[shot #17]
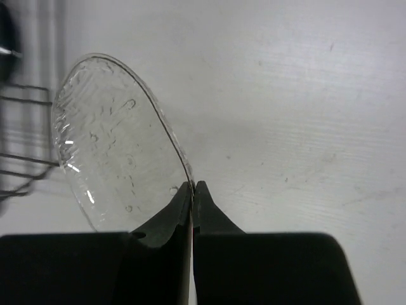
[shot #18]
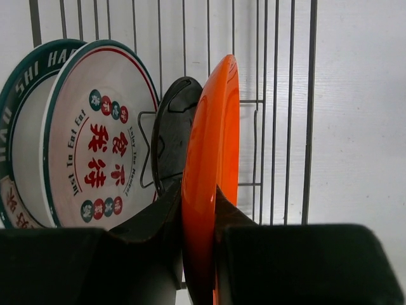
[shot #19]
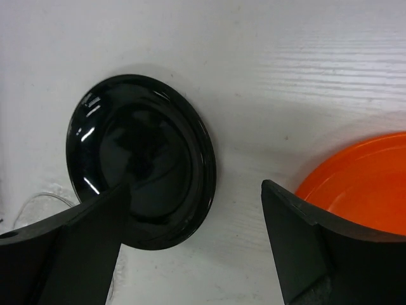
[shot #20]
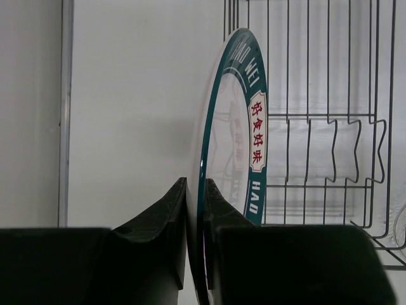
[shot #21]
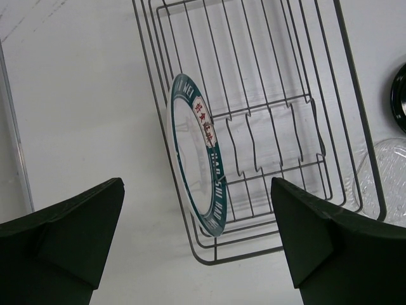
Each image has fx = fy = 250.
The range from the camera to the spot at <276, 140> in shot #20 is 39.7 cm.
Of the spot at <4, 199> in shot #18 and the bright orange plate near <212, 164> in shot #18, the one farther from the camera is the spot at <4, 199> in shot #18.
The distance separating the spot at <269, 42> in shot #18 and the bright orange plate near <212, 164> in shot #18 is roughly 30.3 cm.
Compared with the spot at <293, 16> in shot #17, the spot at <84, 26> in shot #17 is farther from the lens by 3.6 cm.
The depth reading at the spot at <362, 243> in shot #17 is 23.6 cm.
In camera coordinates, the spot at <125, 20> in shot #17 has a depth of 23.5 cm.
